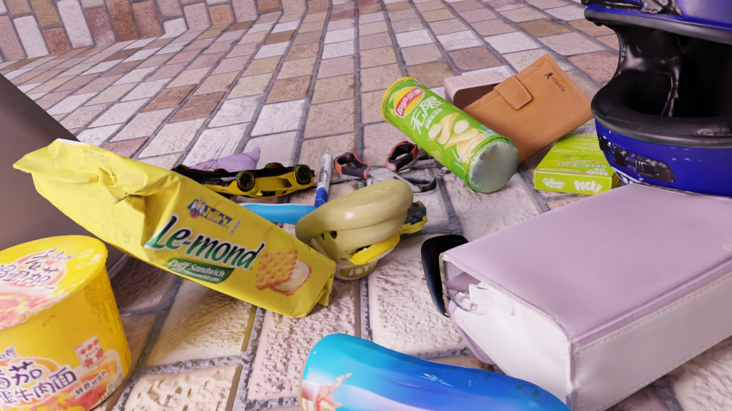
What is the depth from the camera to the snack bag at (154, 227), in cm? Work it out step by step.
Edges: (24, 156), (331, 293)
Actual size across the line of sight ≈ 28.3 cm
Apparent size = sqrt((331 - 24)^2 + (293 - 156)^2) = 336 px
Focal length ≈ 590 px
Distance from the camera = focal length * actual size / apparent size = 590 * 28.3 / 336 = 49.7 cm
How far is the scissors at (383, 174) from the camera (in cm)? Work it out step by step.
Edges: (334, 168), (434, 177)
Actual size across the line of sight ≈ 13.2 cm
Apparent size = sqrt((434 - 334)^2 + (177 - 168)^2) = 100 px
Distance from the camera = focal length * actual size / apparent size = 590 * 13.2 / 100 = 77.9 cm
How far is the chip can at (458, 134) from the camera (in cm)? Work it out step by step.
Edges: (387, 87), (509, 179)
Actual size across the line of sight ≈ 19.2 cm
Apparent size = sqrt((509 - 387)^2 + (179 - 87)^2) = 153 px
Distance from the camera = focal length * actual size / apparent size = 590 * 19.2 / 153 = 74.0 cm
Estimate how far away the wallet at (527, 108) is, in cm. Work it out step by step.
Edges: (462, 109), (591, 117)
Actual size across the line of sight ≈ 16.2 cm
Apparent size = sqrt((591 - 462)^2 + (117 - 109)^2) = 129 px
Distance from the camera = focal length * actual size / apparent size = 590 * 16.2 / 129 = 74.1 cm
